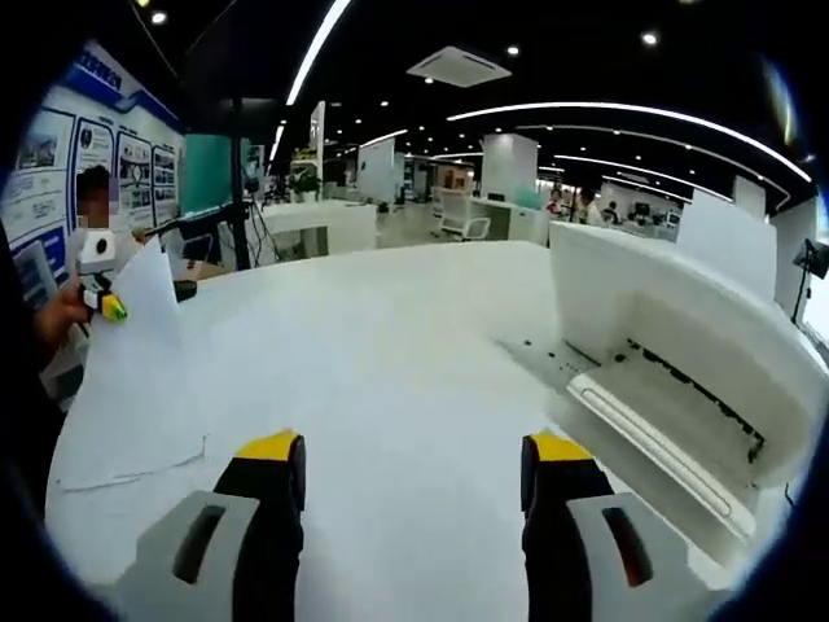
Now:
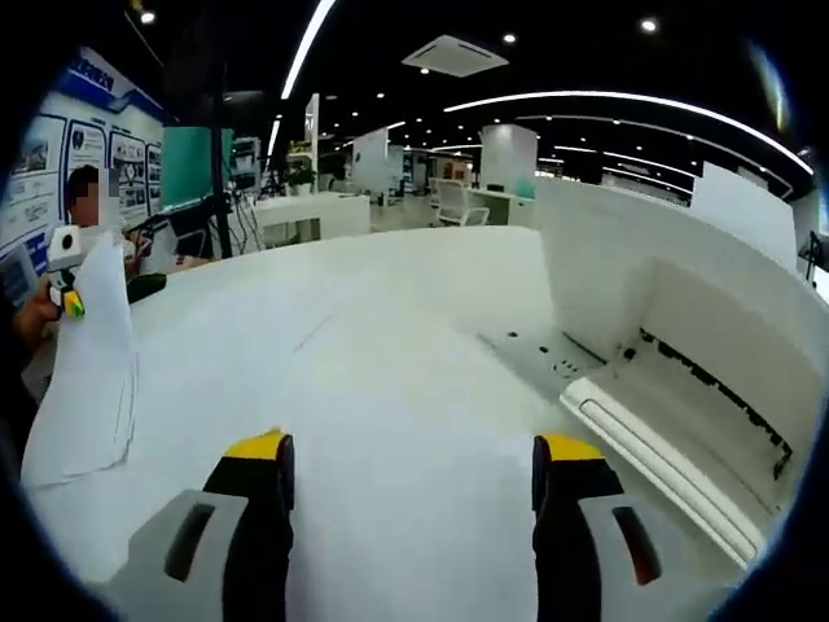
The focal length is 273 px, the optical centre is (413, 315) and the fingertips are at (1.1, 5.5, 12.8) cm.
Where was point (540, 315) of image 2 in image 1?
[545, 323]
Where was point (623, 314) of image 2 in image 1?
[615, 329]
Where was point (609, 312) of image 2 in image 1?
[604, 327]
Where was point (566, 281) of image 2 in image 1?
[567, 299]
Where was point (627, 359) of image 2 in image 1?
[618, 362]
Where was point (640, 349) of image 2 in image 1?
[628, 354]
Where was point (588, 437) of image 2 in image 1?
[586, 422]
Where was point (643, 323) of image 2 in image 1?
[630, 335]
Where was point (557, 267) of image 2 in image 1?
[563, 290]
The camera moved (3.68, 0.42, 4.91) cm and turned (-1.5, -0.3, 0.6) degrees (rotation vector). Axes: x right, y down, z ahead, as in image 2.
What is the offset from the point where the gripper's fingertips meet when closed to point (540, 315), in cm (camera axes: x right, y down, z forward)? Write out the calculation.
Match in image 1: (545, 323)
Lens distortion: small
Without the rotation = (545, 323) rotated by (1.5, 0.3, -0.6) degrees = (547, 314)
Disparity in x = 547 − 540 = 7 px, too small to triangulate
Depth by eye ≈ 29.0 cm
Right of the camera ≈ 14.7 cm
Down from the camera ≈ 0.1 cm
Offset = (right, down, depth) − fingertips = (14.7, 0.1, 29.0) − (1.1, 5.5, 12.8) = (13.6, -5.4, 16.2) cm
Between the fingers? no
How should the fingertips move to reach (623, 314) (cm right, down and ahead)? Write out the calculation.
Match in image 1: (615, 329)
Lens distortion: too large to triangulate
Depth by eye ≈ 16.1 cm
Right of the camera ≈ 15.9 cm
Down from the camera ≈ -0.1 cm
Offset = (right, down, depth) − fingertips = (15.9, -0.1, 16.1) − (1.1, 5.5, 12.8) = (14.8, -5.6, 3.3) cm
Between the fingers? no
